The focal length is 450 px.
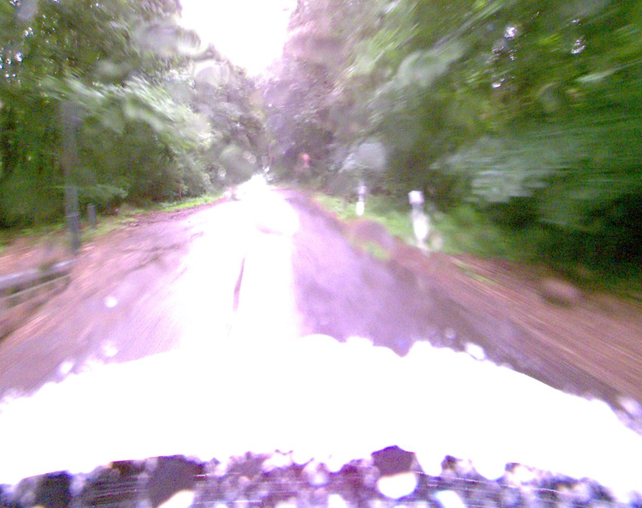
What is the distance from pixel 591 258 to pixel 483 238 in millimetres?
2508

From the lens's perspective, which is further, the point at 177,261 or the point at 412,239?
the point at 412,239

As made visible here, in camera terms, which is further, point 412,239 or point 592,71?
point 412,239

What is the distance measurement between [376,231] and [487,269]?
192 inches

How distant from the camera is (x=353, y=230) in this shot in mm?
12888

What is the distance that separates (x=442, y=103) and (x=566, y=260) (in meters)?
10.8

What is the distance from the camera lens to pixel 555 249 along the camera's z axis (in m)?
8.81

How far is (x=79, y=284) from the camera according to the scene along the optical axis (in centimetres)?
667

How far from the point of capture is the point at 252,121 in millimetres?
71735

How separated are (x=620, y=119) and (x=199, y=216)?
15.5 meters

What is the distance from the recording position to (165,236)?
40.3 ft

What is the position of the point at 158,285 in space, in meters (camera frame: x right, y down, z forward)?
(-2.34, 0.42, 6.49)

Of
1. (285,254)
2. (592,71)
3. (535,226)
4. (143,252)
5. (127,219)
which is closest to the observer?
(592,71)

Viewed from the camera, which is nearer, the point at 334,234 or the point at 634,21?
the point at 634,21

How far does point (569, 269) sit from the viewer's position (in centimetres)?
717

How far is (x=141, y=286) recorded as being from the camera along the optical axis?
6.58 meters

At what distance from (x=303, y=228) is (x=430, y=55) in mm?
6360

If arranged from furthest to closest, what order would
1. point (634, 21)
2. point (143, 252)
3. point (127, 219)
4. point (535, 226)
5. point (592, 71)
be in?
point (127, 219) > point (535, 226) > point (143, 252) > point (592, 71) > point (634, 21)

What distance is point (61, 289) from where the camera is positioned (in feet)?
20.8

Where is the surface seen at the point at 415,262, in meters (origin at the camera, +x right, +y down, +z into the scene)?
(1.57, 0.11, 7.94)

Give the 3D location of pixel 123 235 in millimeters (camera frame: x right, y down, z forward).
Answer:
(-5709, -515, 12681)

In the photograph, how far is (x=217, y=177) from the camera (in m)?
52.6

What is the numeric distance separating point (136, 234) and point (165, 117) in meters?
3.51
